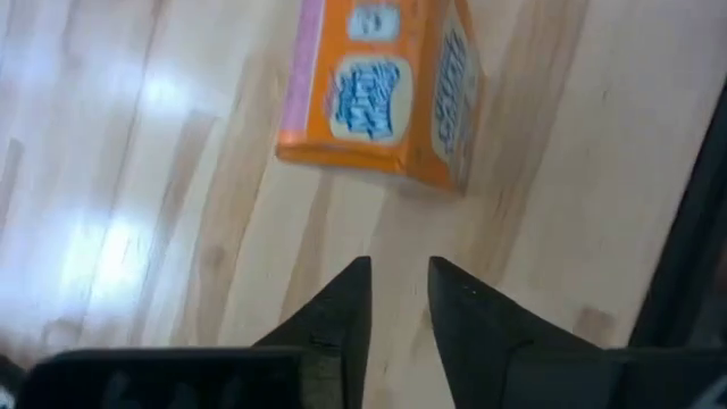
Which has more distance from the camera: the spot at pixel (408, 252) or the spot at pixel (206, 181)? Reply in plain English. When the spot at pixel (206, 181) and the spot at pixel (408, 252) are compared by camera distance, the farther is the spot at pixel (206, 181).
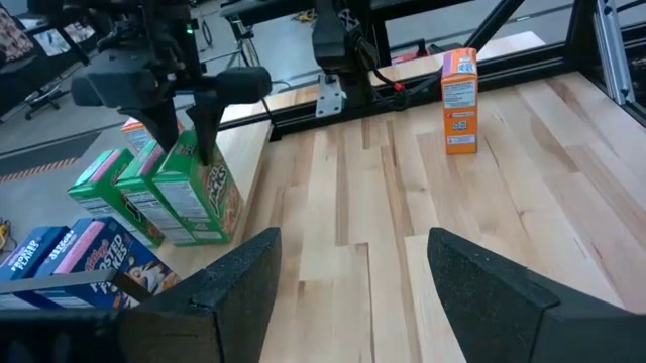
Which has more distance from the camera: the spot at pixel (370, 175) or the spot at pixel (213, 256)? Reply in plain English. When the spot at pixel (213, 256) and the spot at pixel (370, 175) are compared by camera distance, the farther is the spot at pixel (370, 175).
